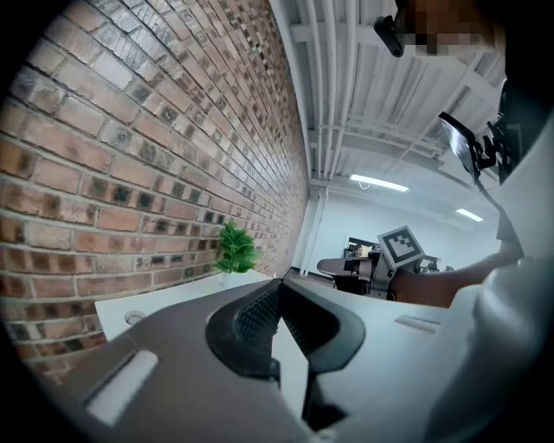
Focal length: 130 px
Give the range difference of point (x=376, y=206) relative to point (x=226, y=216). Tell me briefly.
2.51 m.
Depth check: which is nearer the camera, point (x=394, y=209) or point (x=374, y=164)? Tell me briefly.
Pretty sure it's point (x=374, y=164).
If you stretched a string from point (x=305, y=255) straight to point (x=374, y=164), how long would it be? Tell me briefly.
Roughly 2.77 m.
What distance is there between point (x=226, y=216) and point (x=394, y=209)? Tell me briefly.
4.27 m or so.
At what distance from the camera does point (x=278, y=181) appear? Tell me briefly.
It's roughly 1.15 m from the lens.
Judging by depth only, is point (x=305, y=255) nearer to the viewer than point (x=245, y=214)? Answer yes or no.
No
distance point (x=278, y=181) and point (x=376, y=206)
Tell me briefly.
3.39 m or so.
